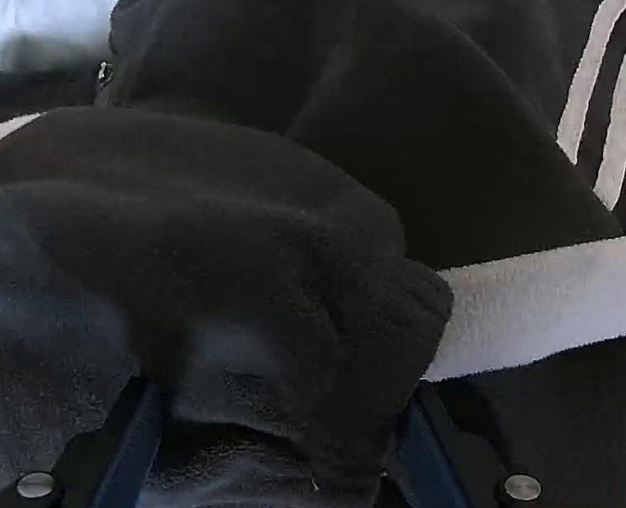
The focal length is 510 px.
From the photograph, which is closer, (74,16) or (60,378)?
(60,378)

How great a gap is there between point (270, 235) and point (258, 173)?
19mm

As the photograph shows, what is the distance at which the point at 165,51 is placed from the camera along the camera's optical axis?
0.145 metres

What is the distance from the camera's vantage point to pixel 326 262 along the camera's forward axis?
106 mm

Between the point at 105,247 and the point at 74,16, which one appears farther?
the point at 74,16

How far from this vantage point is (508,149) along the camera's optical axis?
0.126 meters

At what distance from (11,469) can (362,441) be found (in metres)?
0.098

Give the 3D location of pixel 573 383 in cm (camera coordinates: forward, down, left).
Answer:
(13.3, 3.9, -7.8)

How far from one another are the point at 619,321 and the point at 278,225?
3.78 inches

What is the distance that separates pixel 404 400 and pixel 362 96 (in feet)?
0.262

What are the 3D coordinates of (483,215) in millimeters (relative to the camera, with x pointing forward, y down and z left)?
(124, -10, -44)

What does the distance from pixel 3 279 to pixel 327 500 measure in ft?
0.312

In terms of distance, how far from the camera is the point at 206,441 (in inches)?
4.42

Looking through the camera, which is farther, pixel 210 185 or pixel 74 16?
pixel 74 16

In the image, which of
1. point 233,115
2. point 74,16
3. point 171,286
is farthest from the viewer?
point 74,16

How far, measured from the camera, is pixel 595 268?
0.118 meters

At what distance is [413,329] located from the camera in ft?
0.350

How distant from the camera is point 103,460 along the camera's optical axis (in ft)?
0.252

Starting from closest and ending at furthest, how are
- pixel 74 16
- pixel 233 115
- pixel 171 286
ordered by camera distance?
pixel 171 286, pixel 233 115, pixel 74 16

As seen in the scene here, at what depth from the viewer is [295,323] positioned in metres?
0.105

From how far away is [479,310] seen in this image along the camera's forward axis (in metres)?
0.120

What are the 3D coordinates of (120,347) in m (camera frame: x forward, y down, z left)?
(0.108, 0.022, 0.043)

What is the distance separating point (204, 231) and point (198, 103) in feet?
0.188
